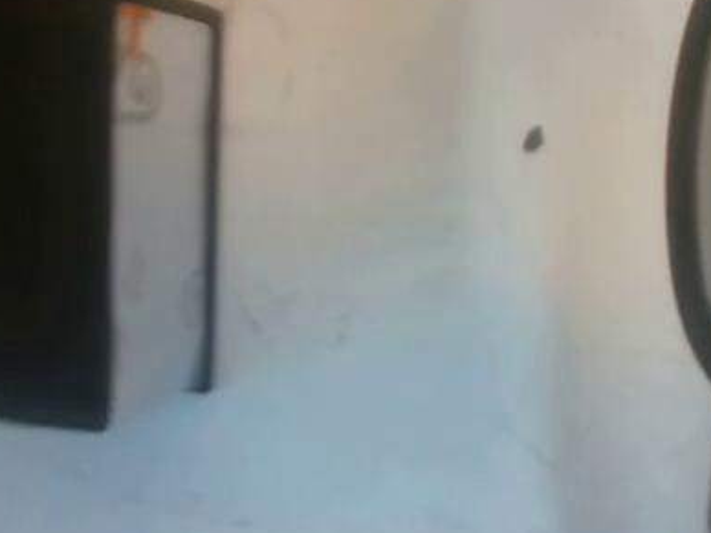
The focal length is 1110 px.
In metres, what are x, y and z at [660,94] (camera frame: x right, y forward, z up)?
(0.046, 0.165, 0.026)

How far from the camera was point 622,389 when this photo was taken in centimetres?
16.6

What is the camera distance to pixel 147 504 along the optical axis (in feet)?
0.642

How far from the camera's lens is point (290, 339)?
18.5 centimetres

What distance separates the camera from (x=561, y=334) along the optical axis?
6.63 inches

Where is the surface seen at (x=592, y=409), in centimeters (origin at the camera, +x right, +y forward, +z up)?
(3.6, 16.8, -2.2)

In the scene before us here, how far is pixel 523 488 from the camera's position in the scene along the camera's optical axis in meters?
0.175

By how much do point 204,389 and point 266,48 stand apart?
5.8 centimetres

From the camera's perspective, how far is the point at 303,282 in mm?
184

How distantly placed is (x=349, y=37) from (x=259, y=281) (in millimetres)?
43

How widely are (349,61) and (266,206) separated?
2.7 centimetres

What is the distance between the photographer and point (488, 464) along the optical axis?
0.173 m

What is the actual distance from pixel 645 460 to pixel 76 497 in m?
0.097

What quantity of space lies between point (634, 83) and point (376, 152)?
0.134ft

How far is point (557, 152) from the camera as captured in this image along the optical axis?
16.7 centimetres

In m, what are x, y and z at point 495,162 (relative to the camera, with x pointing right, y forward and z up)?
(0.021, 0.169, 0.016)

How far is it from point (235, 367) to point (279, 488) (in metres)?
0.022

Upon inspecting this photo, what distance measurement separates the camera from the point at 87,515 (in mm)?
196
